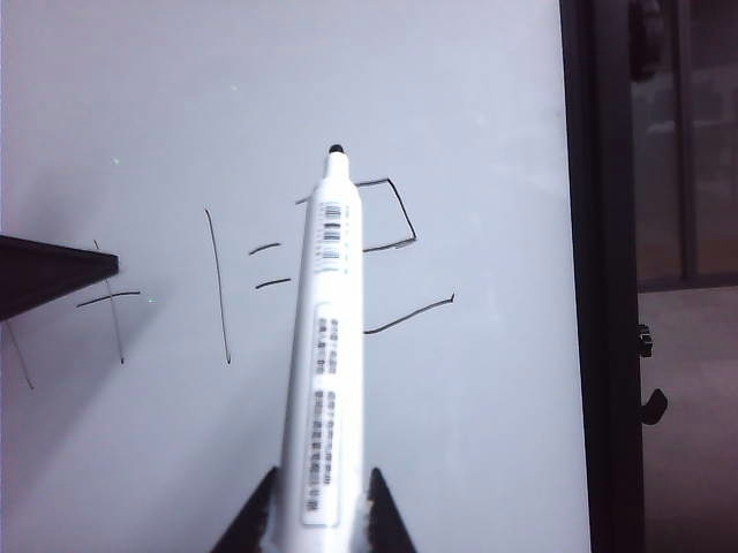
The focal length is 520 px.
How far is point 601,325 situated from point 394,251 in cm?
15.7

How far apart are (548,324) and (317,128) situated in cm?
22.3

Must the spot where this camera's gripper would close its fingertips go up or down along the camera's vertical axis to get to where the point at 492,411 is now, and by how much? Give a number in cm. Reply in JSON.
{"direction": "down", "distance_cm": 7.1}

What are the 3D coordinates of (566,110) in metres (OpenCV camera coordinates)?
(0.127, -0.110, 0.351)

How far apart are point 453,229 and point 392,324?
0.09 meters

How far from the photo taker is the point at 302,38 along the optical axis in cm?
36.8

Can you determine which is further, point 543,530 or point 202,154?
point 543,530

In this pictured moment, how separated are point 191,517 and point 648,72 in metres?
0.52

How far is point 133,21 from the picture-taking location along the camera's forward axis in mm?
384

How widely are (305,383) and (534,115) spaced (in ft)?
1.02

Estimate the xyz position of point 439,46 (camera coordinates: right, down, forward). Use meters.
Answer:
(0.043, -0.155, 0.356)

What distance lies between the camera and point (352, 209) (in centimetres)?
13.1

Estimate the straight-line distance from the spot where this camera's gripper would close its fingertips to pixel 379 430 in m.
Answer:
0.35

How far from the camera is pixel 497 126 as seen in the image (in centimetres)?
36.1

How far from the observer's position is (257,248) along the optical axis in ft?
1.34

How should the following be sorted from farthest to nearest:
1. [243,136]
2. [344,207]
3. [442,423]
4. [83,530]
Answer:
[83,530] > [442,423] > [243,136] > [344,207]

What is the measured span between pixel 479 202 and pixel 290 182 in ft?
0.46

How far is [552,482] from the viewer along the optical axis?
1.394ft

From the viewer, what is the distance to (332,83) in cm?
37.1

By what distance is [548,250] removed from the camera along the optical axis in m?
0.38

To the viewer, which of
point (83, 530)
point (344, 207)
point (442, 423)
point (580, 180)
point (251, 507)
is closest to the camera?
point (251, 507)

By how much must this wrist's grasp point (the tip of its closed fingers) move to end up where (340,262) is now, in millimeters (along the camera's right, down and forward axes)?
(1, -40, 23)

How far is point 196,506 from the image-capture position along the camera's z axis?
1.588ft

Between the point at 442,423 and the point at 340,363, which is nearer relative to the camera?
the point at 340,363

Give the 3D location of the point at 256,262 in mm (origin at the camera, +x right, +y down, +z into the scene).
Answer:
(-93, -10, 411)

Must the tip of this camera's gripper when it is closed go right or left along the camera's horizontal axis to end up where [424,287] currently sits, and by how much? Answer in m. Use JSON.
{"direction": "right", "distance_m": 0.046}
